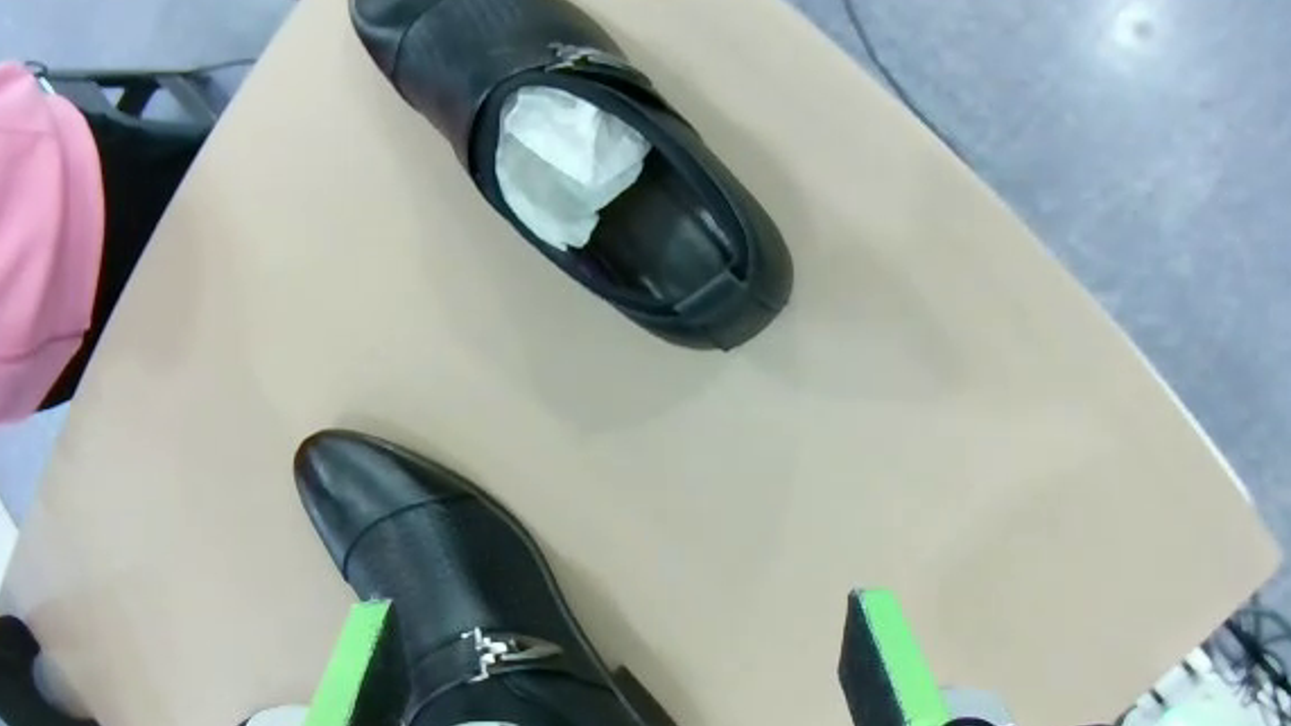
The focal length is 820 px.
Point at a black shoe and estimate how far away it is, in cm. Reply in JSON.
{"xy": [686, 252], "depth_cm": 32.6}
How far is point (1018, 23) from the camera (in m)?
1.05
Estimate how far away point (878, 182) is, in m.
0.35
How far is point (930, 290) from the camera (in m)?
0.35
